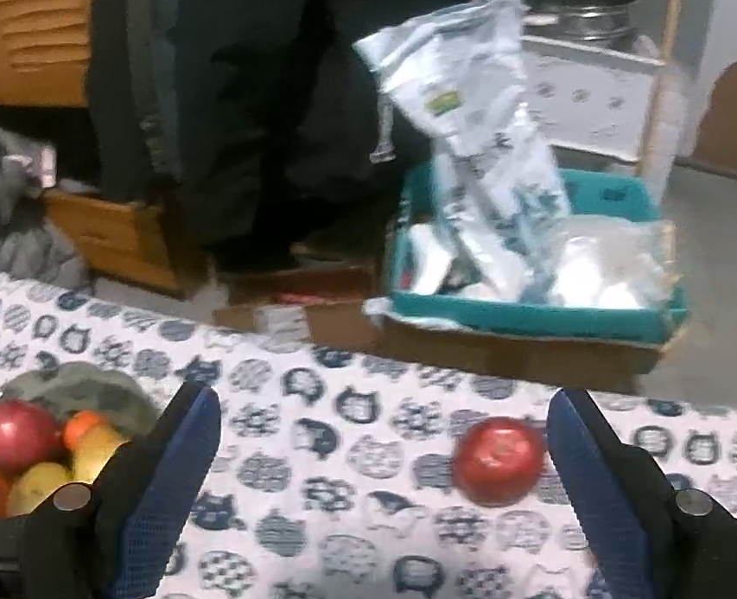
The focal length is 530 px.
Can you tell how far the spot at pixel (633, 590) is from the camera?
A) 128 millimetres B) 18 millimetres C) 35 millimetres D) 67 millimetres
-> D) 67 millimetres
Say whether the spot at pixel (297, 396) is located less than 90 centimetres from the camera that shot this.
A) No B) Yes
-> B) Yes
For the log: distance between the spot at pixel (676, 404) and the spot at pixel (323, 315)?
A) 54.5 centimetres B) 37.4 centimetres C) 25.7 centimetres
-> A) 54.5 centimetres
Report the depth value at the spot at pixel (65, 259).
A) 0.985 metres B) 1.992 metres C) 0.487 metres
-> A) 0.985 metres
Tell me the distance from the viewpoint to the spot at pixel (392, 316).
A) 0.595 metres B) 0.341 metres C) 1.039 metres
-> A) 0.595 metres
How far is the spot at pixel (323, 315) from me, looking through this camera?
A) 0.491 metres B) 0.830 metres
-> B) 0.830 metres
